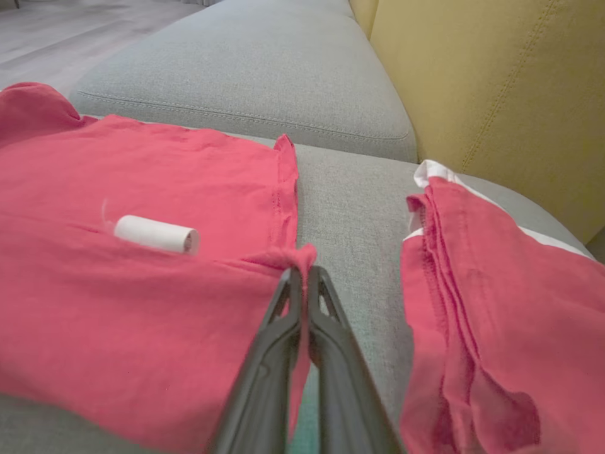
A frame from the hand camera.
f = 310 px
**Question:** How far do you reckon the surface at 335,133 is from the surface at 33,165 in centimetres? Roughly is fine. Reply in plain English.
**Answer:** roughly 35 cm

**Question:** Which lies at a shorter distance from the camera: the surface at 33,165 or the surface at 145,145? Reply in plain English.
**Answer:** The surface at 33,165 is in front.

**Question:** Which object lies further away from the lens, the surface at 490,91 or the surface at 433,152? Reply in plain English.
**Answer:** I think the surface at 433,152.

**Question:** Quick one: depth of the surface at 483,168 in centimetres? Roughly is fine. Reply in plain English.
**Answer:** Somewhere near 44 cm.

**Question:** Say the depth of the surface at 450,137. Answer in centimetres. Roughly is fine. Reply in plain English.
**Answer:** Somewhere near 46 cm.

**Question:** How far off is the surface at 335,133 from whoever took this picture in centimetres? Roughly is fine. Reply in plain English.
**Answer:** Maybe 46 cm.

